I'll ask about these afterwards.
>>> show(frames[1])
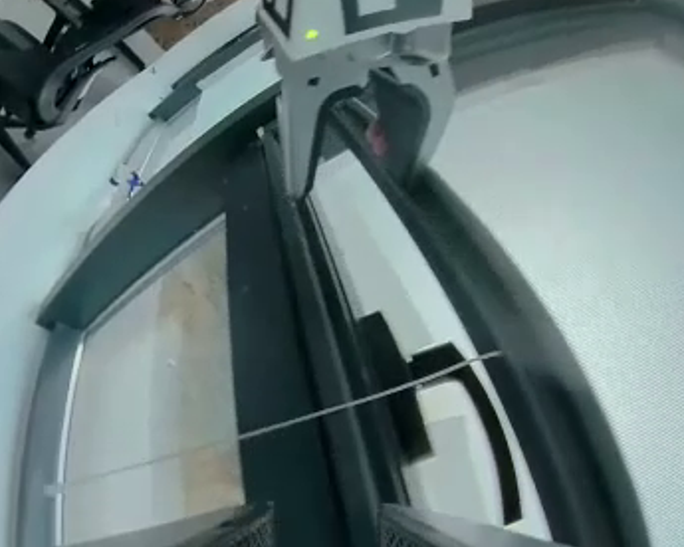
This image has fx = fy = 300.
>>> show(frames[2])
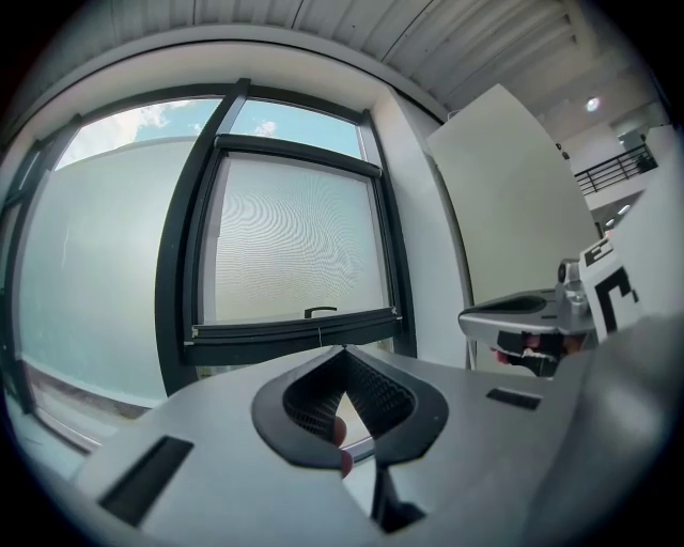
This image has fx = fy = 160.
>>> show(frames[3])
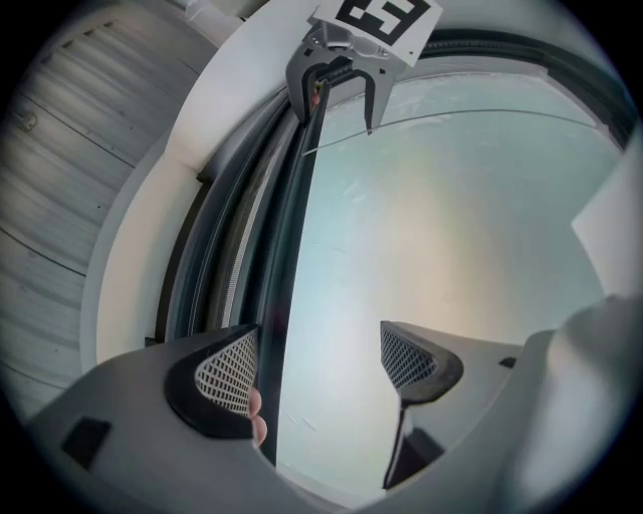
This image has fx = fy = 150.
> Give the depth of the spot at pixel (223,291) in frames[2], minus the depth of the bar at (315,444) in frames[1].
338 mm
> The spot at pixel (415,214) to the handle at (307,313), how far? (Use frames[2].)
644 mm
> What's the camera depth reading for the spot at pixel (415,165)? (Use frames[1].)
241 mm
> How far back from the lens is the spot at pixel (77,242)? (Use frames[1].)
746 mm
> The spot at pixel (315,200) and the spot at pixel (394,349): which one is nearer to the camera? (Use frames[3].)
The spot at pixel (394,349)
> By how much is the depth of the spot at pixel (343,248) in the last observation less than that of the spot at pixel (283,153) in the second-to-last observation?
429 mm
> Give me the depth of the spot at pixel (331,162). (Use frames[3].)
241 mm
